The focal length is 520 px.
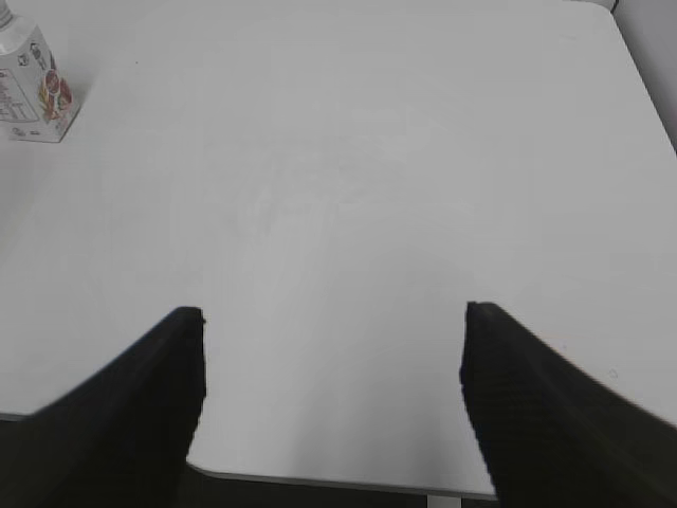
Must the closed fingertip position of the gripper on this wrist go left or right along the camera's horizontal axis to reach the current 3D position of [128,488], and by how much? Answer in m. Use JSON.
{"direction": "left", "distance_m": 0.031}

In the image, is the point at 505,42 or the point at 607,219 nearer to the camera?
the point at 607,219

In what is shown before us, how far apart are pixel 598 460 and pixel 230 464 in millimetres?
300

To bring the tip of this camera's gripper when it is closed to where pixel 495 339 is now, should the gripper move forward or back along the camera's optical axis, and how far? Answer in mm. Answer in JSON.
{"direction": "back", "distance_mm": 21}

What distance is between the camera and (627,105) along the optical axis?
20.99 inches

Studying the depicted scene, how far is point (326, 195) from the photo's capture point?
17.85 inches

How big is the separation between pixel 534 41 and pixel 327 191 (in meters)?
0.326

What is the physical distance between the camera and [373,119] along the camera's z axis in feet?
1.686

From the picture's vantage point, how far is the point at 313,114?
1.689ft

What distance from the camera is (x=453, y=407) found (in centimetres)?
34.7

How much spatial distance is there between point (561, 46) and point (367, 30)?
8.66 inches

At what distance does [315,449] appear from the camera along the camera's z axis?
0.330m

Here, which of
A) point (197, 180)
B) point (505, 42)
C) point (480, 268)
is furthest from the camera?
point (505, 42)

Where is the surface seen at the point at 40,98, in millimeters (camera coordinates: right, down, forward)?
(-251, -114, 438)

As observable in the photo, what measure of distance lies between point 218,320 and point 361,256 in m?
0.120

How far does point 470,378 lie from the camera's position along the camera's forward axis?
11.6 cm

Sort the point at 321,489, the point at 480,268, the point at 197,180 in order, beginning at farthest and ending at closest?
the point at 197,180
the point at 480,268
the point at 321,489

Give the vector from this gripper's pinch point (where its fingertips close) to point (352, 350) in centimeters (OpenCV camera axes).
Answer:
(1.0, 5.7, 24.7)

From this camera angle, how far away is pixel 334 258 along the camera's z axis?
0.415 meters

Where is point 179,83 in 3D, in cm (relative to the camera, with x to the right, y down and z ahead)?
(-16.7, -15.7, 53.9)

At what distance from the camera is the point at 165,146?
1.587 feet

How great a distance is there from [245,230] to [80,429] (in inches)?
14.18

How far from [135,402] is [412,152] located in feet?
1.402

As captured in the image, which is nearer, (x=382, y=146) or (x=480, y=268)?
(x=480, y=268)

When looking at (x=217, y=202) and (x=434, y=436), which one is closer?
(x=434, y=436)

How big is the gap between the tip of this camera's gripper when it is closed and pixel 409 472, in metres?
0.239

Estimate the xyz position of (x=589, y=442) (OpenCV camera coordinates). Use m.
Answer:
(0.032, 0.027, 0.068)
